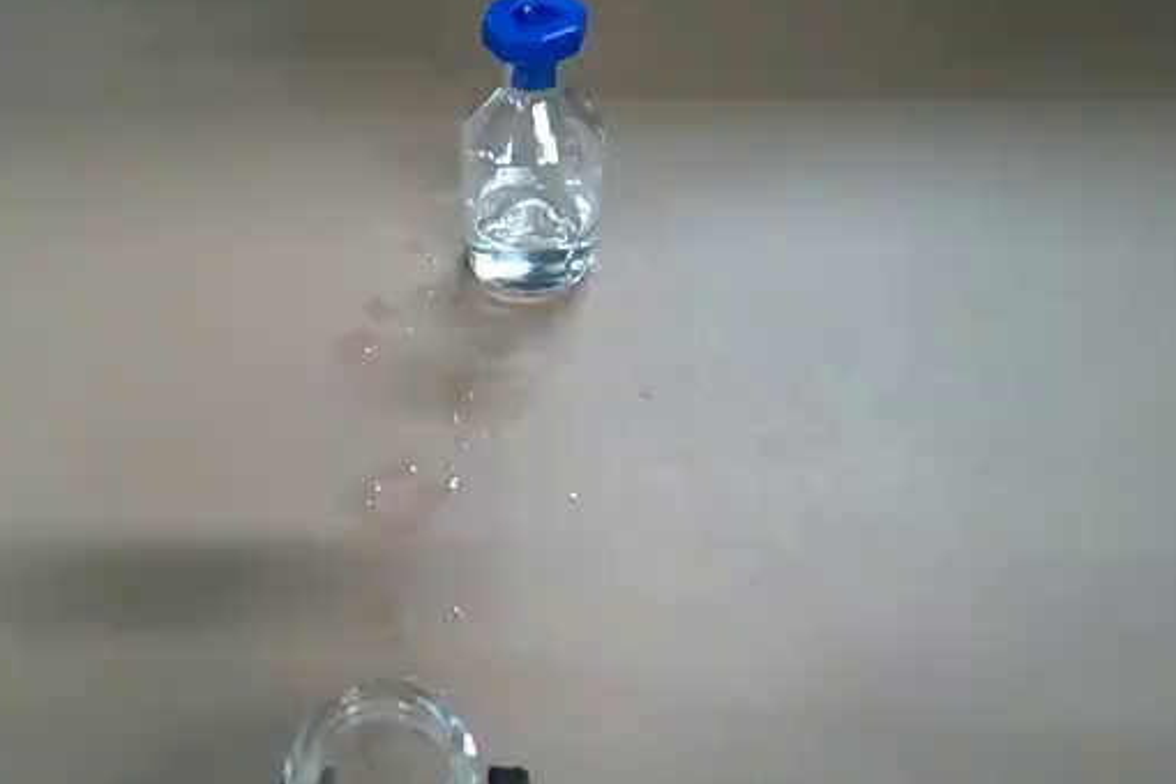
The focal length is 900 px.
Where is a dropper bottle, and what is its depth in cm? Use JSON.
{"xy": [531, 199], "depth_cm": 35.1}
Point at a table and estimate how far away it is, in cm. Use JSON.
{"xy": [916, 466], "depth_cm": 32.6}
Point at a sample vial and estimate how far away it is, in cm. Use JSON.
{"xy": [381, 755], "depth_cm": 14.2}
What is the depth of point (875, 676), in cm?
28.2
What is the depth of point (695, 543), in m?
0.31
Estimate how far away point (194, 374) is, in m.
0.37
